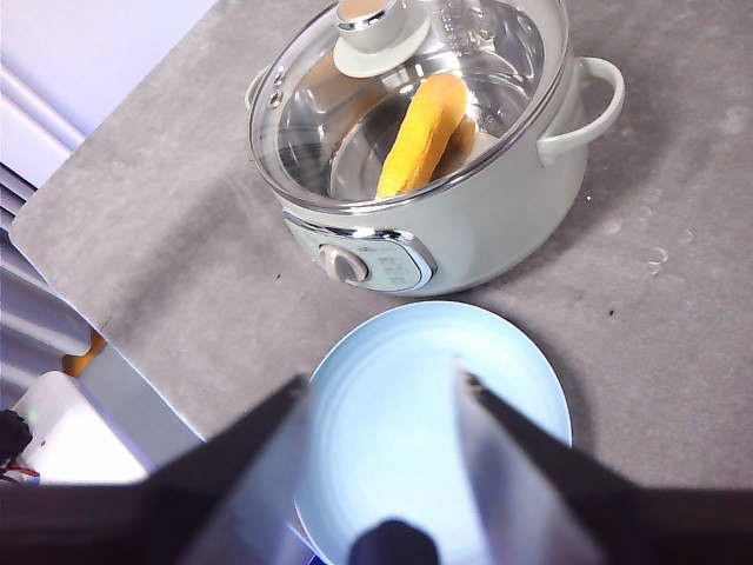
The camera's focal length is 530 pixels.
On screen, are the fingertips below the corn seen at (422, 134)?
Yes.
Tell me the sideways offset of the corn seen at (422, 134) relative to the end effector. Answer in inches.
Right 1.2 inches.
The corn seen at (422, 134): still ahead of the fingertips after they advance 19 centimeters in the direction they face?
Yes.
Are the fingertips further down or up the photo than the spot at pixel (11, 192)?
Down.
